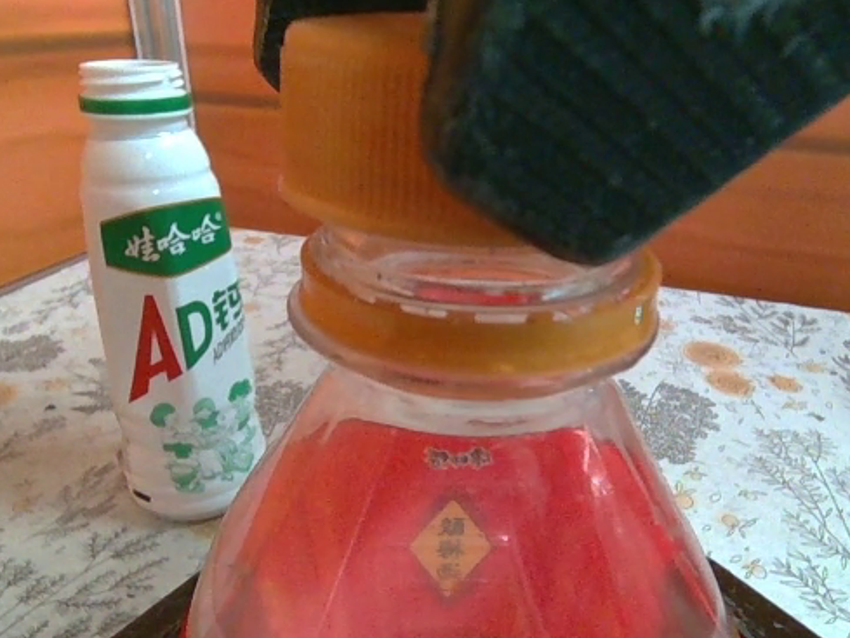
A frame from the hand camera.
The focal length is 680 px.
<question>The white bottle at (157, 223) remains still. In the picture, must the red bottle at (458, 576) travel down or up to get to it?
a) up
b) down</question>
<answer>a</answer>
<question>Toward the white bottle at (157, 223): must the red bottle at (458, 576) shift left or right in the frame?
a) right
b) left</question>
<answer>b</answer>
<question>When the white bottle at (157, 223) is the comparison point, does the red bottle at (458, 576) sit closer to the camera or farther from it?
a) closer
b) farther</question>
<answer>a</answer>
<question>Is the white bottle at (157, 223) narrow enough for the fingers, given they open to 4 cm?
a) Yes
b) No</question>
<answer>b</answer>
